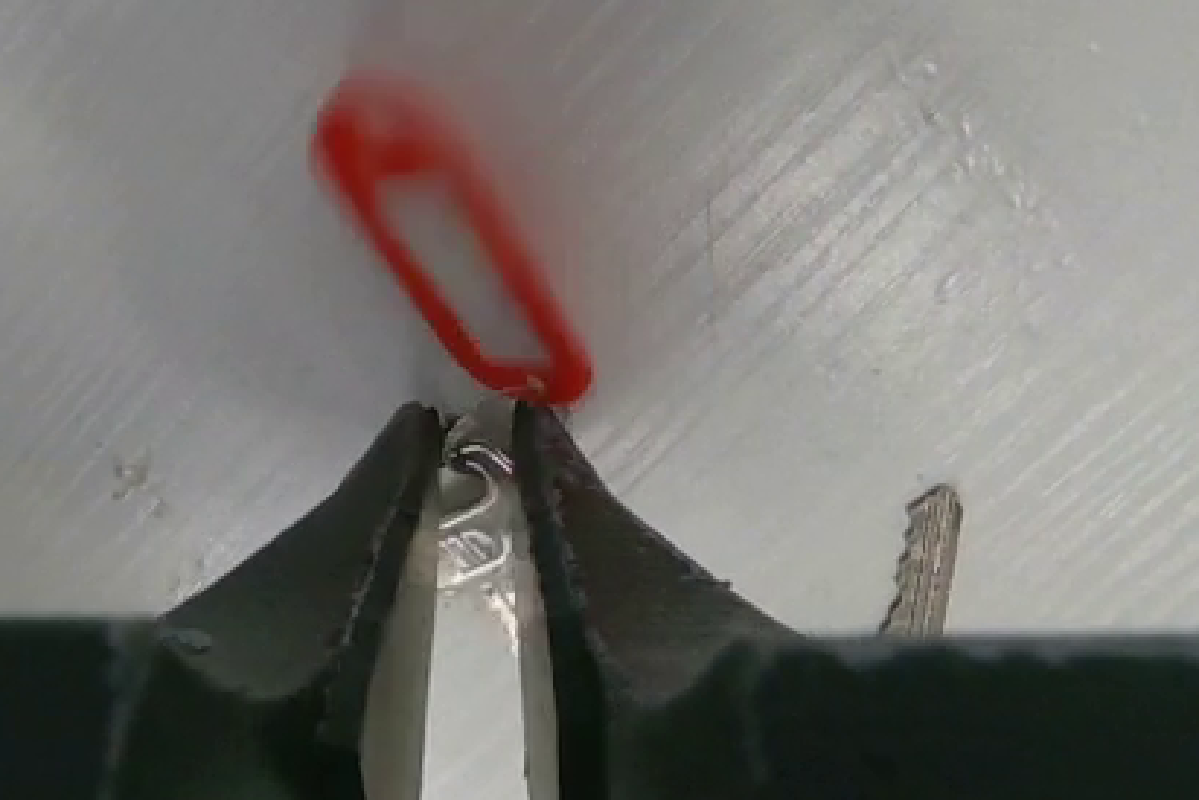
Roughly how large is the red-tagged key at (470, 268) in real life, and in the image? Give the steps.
True size ≈ 5.0 cm
Edge pixels: (343, 86), (565, 403)
Apparent size = √((565 − 343)² + (403 − 86)²) = 387 px
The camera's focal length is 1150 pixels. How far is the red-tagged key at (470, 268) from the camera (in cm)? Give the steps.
Depth = focal length × true size ÷ apparent size = 1150 × 5.0 ÷ 387 = 14.9 cm
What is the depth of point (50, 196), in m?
0.139
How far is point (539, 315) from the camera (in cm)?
14.5
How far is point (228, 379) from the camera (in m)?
0.149
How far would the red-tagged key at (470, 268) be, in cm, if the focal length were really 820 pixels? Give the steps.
Depth = focal length × true size ÷ apparent size = 820 × 5.0 ÷ 387 = 10.6 cm
